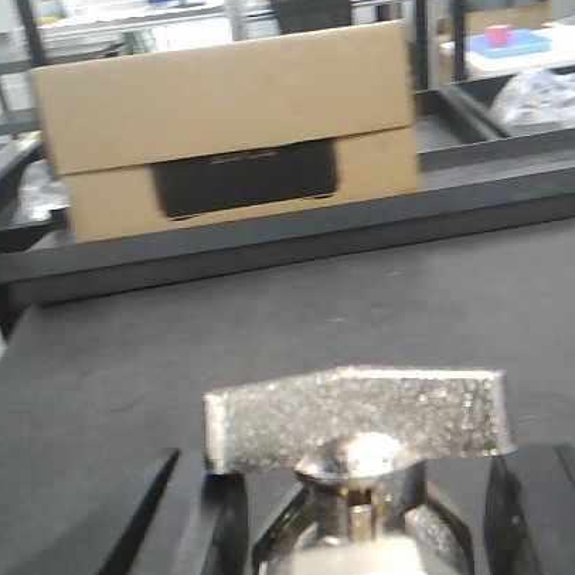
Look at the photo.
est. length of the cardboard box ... 46.5 cm
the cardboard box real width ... 21.9 cm
